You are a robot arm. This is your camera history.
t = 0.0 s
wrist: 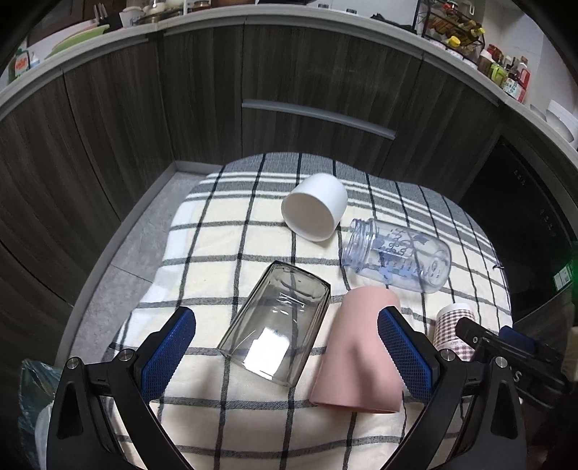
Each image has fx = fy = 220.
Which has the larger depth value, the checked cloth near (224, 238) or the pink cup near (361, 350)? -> The checked cloth
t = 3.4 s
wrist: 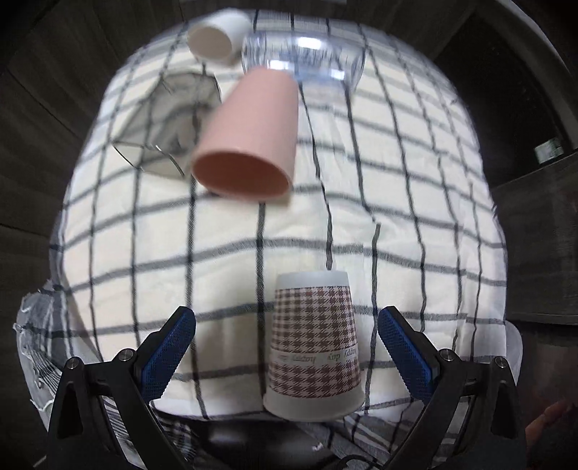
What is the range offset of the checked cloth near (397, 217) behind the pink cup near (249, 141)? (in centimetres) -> Around 8 centimeters
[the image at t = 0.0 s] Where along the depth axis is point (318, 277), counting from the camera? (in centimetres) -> Around 19 centimeters
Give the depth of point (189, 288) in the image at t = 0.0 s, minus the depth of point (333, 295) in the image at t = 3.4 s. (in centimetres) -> 9 centimeters
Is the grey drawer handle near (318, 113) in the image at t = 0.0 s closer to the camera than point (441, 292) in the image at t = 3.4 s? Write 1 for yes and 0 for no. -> 0
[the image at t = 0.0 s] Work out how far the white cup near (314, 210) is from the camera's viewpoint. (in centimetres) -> Around 23 centimeters
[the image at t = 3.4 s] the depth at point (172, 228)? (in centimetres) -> Around 16 centimeters
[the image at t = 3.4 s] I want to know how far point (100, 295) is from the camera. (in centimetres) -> Around 15 centimeters
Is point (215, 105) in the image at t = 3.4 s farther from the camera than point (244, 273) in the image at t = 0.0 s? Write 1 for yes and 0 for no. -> 0
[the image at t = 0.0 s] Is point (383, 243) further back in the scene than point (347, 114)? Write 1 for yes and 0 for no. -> 0
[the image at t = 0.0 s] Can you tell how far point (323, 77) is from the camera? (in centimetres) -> Around 58 centimeters
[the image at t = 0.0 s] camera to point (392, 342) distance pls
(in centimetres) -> Around 9 centimeters
